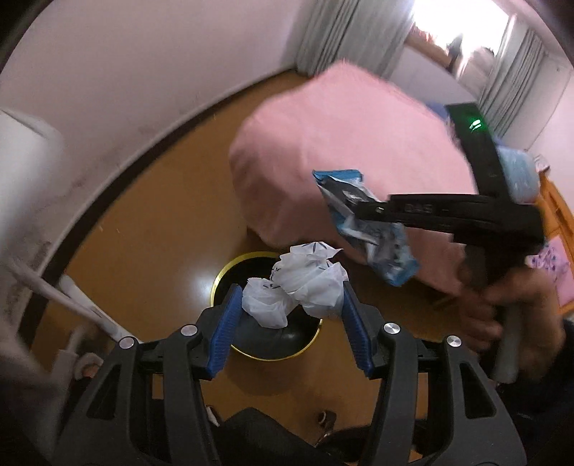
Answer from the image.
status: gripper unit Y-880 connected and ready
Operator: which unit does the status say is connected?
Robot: Y-880
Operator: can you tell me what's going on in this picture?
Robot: a dark gripper is reaching toward a crumpled white thing by a round dark dish on a brown floor, with a pink blanket or cover behind and another handheld device on the right.
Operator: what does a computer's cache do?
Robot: it keeps recently or often used data close by so the computer can get to it faster.
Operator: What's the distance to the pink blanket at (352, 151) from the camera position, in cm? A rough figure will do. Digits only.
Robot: 54
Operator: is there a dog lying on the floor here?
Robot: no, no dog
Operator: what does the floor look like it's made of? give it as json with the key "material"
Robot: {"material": "wood"}
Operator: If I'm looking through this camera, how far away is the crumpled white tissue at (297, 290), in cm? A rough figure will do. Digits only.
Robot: 13
